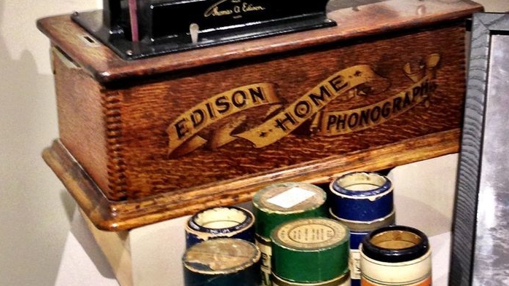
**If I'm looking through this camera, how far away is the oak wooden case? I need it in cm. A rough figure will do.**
~117 centimetres

